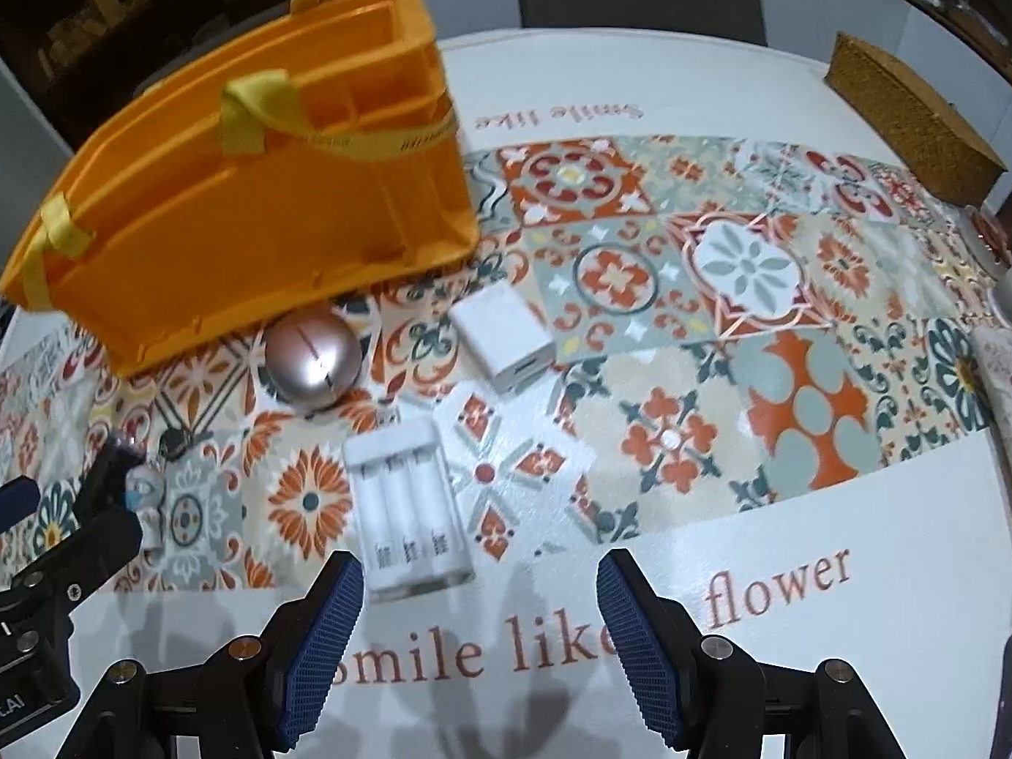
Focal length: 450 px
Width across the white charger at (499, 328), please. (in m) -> Around 0.036 meters across.
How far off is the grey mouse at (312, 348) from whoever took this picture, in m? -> About 0.218 meters.
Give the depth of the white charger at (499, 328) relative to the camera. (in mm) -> It's roughly 213 millimeters from the lens.
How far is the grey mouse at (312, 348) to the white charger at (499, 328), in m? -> Just about 0.096 meters.
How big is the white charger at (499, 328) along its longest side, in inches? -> Best guess, 2.0 inches.
